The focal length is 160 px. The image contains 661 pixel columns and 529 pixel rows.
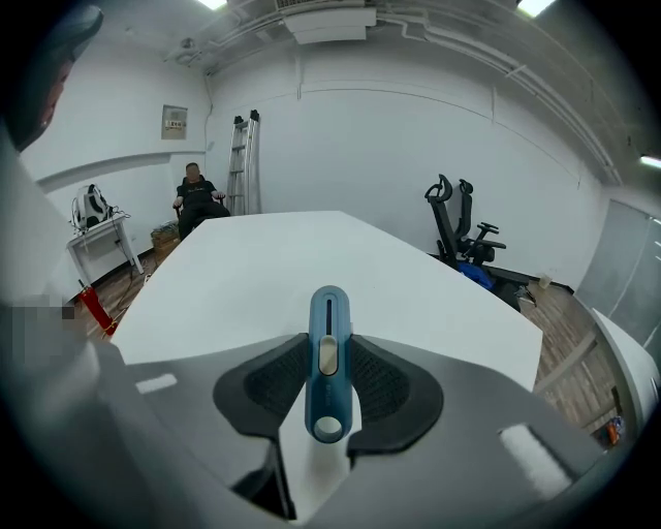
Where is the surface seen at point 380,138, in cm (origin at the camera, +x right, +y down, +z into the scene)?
(229.2, -570.0, 578.9)

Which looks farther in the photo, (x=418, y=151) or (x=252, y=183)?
(x=252, y=183)

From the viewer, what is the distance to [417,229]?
7.386 metres

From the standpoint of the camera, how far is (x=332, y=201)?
25.564 feet

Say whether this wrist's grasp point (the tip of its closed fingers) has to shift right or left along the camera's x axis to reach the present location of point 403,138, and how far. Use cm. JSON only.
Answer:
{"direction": "right", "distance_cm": 328.3}

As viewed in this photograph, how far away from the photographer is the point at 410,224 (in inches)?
289.78

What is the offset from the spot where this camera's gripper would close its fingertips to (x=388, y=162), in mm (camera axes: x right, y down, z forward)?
(2723, -4787, 6129)

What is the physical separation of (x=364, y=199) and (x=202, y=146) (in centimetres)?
1074.3

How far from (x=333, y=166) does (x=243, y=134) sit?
566.5 cm

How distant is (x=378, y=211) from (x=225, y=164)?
9467 mm

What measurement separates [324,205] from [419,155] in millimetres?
5161

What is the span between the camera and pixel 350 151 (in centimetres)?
638.3

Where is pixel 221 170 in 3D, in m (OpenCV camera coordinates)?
(-6.754, -5.998, 7.952)

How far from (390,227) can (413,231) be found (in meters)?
1.212

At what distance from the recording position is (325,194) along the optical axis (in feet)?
25.153

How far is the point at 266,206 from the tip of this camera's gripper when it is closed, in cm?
992.9

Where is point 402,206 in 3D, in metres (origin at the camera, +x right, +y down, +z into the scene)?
(3.551, -2.939, 7.046)

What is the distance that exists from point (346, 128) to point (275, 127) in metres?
3.687

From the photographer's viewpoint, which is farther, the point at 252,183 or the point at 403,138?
the point at 252,183

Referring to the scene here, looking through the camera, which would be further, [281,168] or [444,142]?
[281,168]

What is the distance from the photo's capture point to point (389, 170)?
6.408 m

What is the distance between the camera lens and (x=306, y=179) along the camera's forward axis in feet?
24.531

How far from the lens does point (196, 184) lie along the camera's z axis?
579.1 centimetres

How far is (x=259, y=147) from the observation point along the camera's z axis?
7.017 meters
